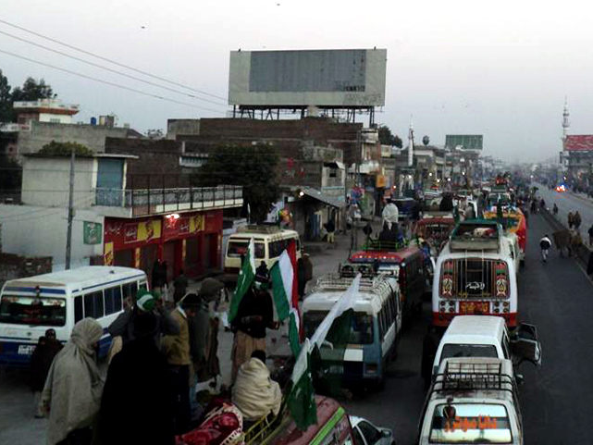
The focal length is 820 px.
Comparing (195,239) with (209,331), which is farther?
(195,239)

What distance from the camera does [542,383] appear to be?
15942 millimetres

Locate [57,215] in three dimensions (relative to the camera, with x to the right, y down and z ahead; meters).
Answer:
(-7.57, -0.24, 25.96)

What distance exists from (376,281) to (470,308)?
2.66 meters

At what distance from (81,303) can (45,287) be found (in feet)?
2.40

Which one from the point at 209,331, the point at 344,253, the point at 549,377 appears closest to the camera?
the point at 209,331

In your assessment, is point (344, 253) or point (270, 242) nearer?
point (270, 242)

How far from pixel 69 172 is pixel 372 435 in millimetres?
18299

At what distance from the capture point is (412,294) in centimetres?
2265

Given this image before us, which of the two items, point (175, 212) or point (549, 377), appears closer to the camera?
point (549, 377)

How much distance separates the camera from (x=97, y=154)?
2616 centimetres

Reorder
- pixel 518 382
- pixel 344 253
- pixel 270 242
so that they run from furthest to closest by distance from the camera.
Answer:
pixel 344 253 > pixel 270 242 > pixel 518 382

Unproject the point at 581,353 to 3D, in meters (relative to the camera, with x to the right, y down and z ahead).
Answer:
(6.52, 3.01, 18.64)

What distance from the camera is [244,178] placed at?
43.4 metres

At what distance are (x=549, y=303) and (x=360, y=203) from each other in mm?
34011

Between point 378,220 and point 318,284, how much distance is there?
50.2 meters

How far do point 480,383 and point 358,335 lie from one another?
411 centimetres

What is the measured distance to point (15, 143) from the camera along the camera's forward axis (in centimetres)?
5946

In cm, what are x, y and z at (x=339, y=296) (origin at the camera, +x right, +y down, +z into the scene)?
(80, 139, 1538)

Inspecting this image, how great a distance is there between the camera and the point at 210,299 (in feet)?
30.7

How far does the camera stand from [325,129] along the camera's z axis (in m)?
66.3

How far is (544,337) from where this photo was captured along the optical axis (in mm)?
20720

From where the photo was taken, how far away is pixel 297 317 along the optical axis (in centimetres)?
948
